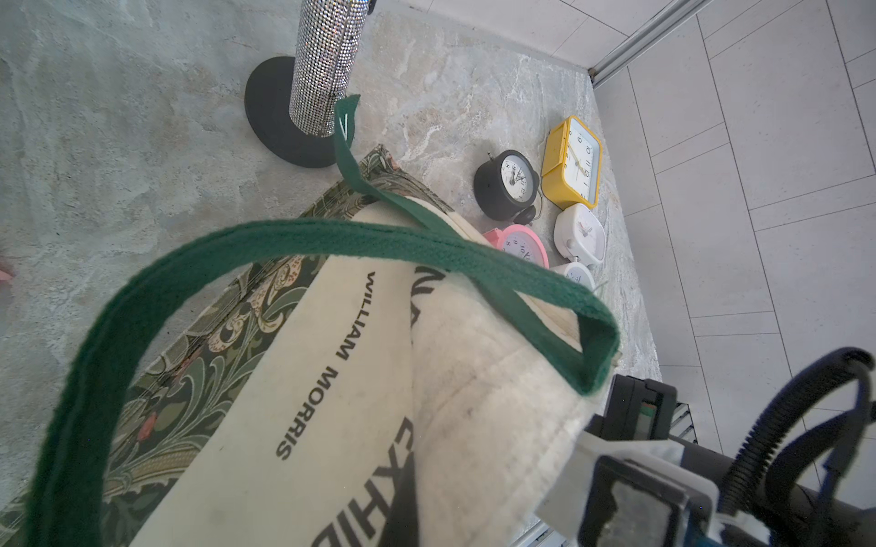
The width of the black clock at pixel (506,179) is 0.100m.
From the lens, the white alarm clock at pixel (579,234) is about 0.512m away.
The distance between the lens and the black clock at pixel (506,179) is 0.441m.
